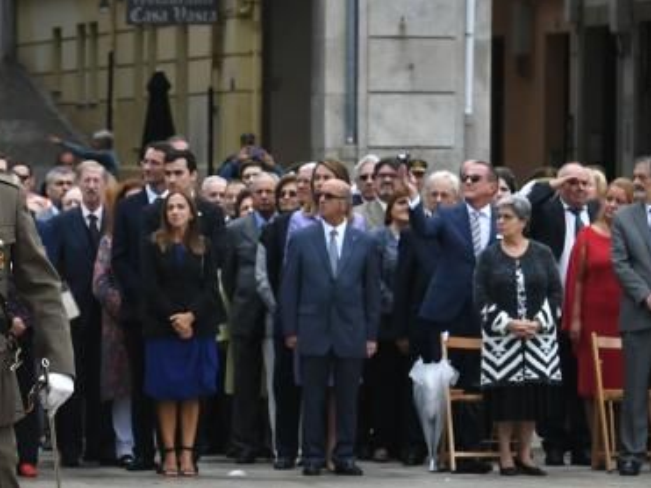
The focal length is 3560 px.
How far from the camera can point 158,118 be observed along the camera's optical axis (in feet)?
147

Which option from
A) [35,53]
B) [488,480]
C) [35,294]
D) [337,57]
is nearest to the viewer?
[35,294]

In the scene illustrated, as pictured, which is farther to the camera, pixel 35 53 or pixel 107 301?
pixel 35 53

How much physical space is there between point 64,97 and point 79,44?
1.05 meters

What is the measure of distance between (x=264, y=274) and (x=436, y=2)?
26.9ft

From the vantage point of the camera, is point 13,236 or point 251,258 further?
point 251,258

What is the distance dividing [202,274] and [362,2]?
27.8 ft

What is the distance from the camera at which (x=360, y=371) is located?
22836mm

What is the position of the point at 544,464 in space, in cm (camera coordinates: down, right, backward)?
(147, 147, -2401)

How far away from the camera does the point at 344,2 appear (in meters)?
30.9

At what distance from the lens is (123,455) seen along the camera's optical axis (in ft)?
76.1

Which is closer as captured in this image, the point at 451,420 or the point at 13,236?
the point at 13,236

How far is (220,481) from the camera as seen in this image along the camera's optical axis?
21983 mm

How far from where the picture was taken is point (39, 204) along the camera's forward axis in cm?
2352

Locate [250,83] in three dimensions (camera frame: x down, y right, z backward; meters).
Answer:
(-2.33, -1.09, -51.71)

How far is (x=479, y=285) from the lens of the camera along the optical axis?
896 inches

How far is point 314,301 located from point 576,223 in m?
2.24

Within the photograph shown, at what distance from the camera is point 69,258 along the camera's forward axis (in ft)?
75.9

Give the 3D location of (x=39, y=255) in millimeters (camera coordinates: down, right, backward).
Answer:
(40, -986, -12271)

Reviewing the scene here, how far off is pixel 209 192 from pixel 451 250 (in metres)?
2.03

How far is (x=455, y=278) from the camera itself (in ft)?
75.8

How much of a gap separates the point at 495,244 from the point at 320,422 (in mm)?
1584

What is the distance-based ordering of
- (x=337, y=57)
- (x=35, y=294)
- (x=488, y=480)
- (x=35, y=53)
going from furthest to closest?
(x=35, y=53), (x=337, y=57), (x=488, y=480), (x=35, y=294)
